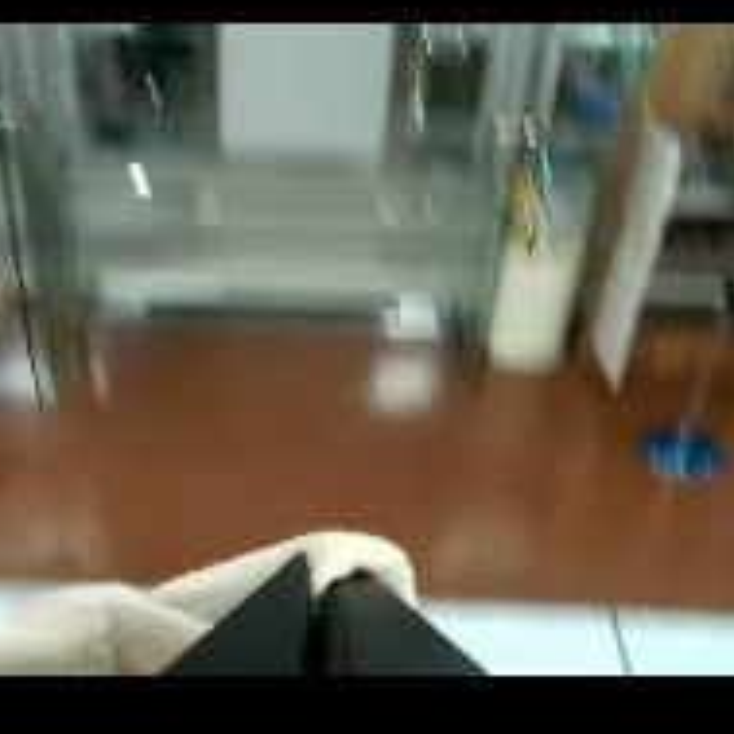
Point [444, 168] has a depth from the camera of 1.27 m.
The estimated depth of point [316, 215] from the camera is 1.31 m.
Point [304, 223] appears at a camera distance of 1.31 m.
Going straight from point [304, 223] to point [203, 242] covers 0.15 m.
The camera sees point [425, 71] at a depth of 1.20 m.
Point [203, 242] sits 1.32 m from the camera.
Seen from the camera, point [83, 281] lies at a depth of 1.32 m.
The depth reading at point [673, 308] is 1.33 m.
